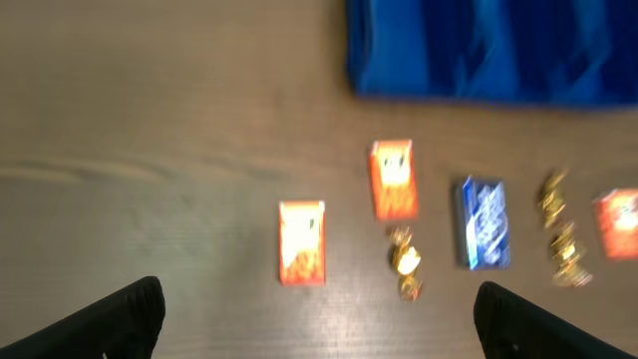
Query: For a narrow frame that holds only half the photo, right or left, which half should go in so the blue pack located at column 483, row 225 is excluded?
Result: left
Query: A crop window starts centred on the image; to move it farther from the blue pack, should it slide left or right?
Result: left
